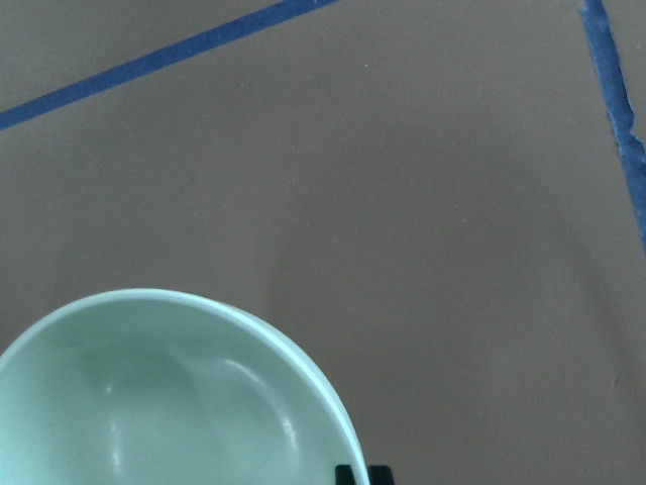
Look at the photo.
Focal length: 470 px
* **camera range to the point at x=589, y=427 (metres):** 0.20
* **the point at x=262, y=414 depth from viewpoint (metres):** 0.20
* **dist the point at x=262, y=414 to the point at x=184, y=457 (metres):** 0.04
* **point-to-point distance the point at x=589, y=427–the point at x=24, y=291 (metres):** 0.30
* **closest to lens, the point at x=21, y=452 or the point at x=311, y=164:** point at x=21, y=452
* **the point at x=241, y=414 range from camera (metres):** 0.20
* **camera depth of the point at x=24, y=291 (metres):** 0.27
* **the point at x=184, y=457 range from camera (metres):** 0.19
